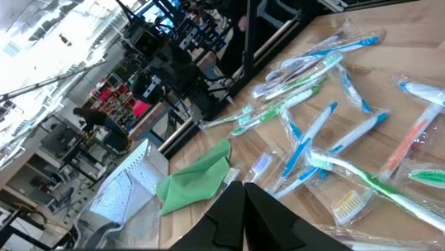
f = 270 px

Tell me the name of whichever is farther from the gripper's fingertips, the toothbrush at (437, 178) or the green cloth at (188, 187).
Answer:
The green cloth
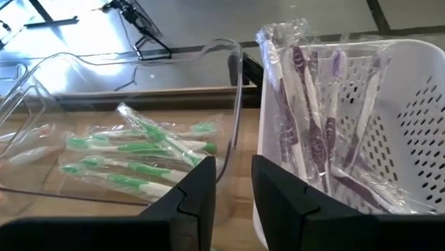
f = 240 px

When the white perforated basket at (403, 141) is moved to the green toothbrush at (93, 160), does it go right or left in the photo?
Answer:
Left
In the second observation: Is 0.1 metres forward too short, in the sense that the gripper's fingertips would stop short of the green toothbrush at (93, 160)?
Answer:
Yep
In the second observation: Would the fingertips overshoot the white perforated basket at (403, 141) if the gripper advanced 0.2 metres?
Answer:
Yep
